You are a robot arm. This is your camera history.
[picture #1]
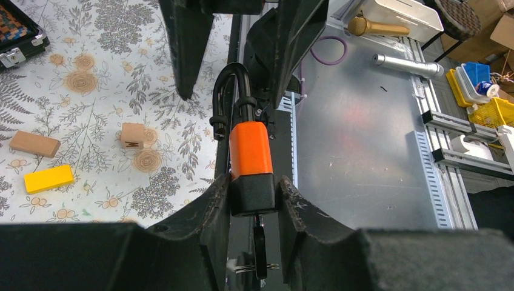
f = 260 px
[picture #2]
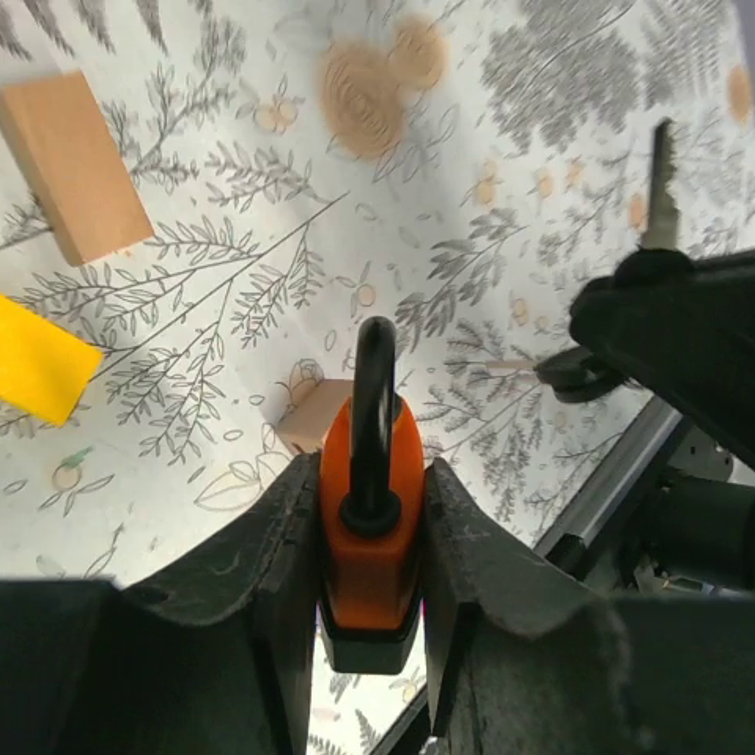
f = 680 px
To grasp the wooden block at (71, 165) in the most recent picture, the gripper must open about 0.027 m.
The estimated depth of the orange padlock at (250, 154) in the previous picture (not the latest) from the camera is 0.117 m.
